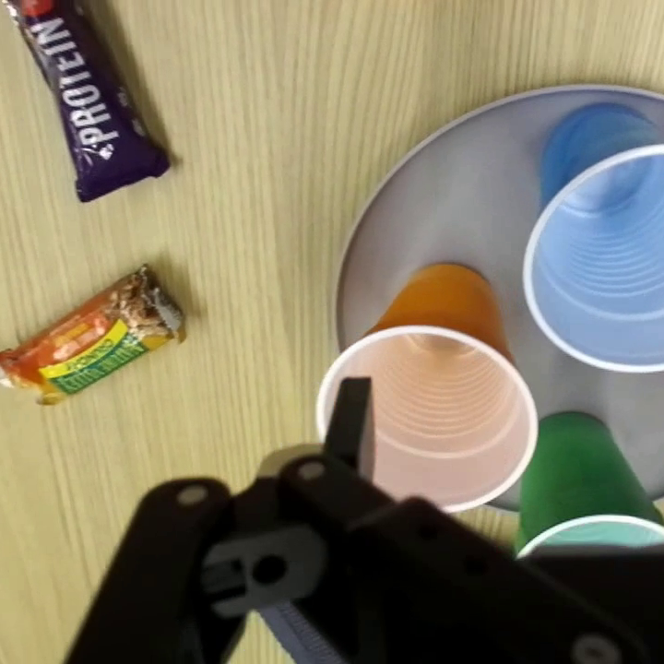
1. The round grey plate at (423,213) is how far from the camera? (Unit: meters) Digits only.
0.364
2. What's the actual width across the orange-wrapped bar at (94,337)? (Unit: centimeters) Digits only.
4.2
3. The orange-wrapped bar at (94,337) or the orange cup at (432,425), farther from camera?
orange-wrapped bar
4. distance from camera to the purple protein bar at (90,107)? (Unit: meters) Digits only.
0.324
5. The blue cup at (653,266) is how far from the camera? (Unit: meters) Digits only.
0.312
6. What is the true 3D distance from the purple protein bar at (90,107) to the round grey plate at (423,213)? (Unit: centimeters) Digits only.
17.0
